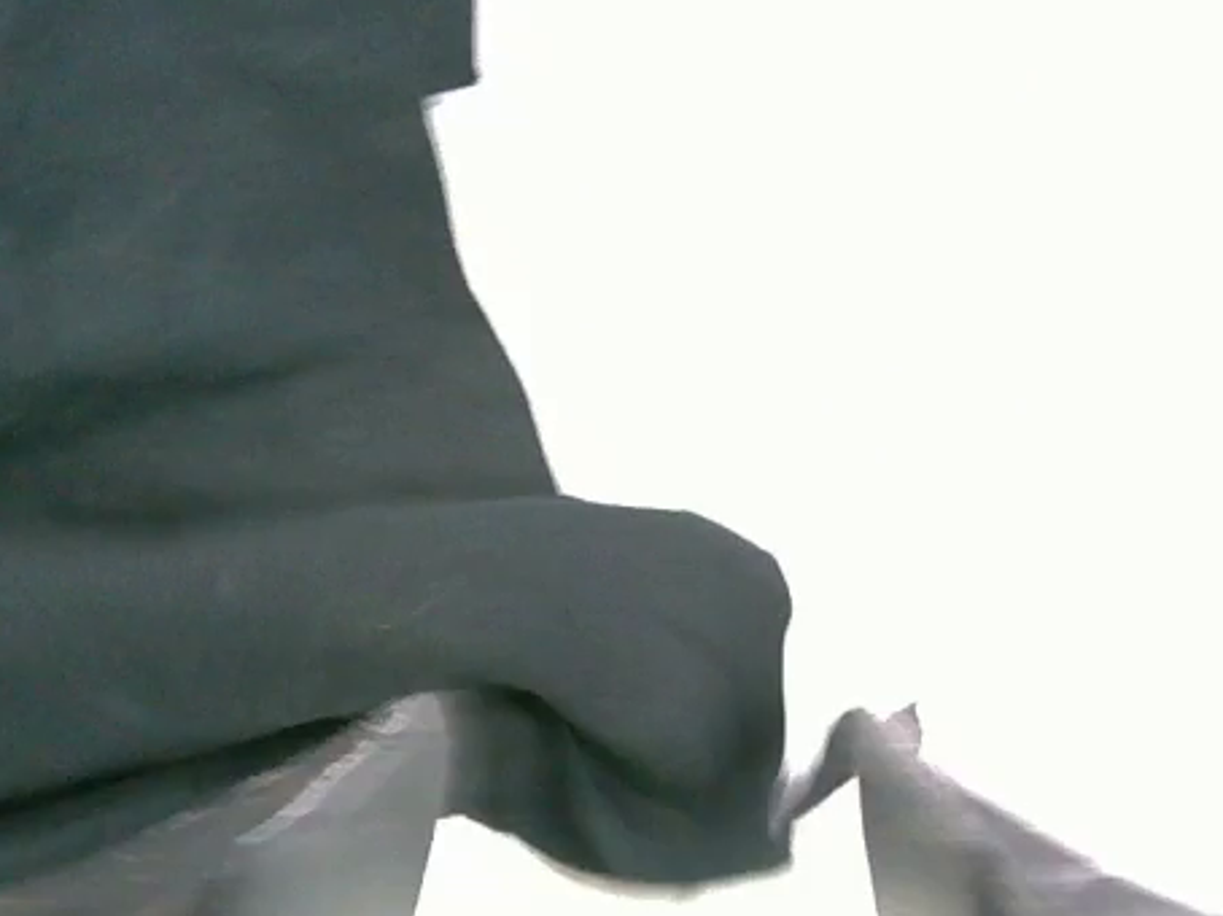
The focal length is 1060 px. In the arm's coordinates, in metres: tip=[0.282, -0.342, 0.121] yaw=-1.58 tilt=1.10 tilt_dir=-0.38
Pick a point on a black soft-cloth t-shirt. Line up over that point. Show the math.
Black soft-cloth t-shirt: pixel (197, 486)
Where the gripper would land: (408, 715)
Offset right in the picture ≈ -0.042 m
Offset up in the picture ≈ 0.046 m
Picture right, in the arm's axes = (cos(yaw), sin(yaw)) = (cos(-1.58), sin(-1.58)) = (-0.009, -1.000)
Picture up, in the arm's axes = (-sin(yaw), cos(yaw)) = (1.000, -0.009)
Move = offset right × picture right + offset up × picture up = -0.042 × (-0.009, -1.000) + 0.046 × (1.000, -0.009) = (0.046, 0.042) m
New position = tip + move = (0.282, -0.342) + (0.046, 0.042) = (0.328, -0.300) m
Distance to move = √(0.046² + 0.042²) = 0.062 m
Lined up already (within 0.02 m)? 0.062 ≥ 0.02, so no
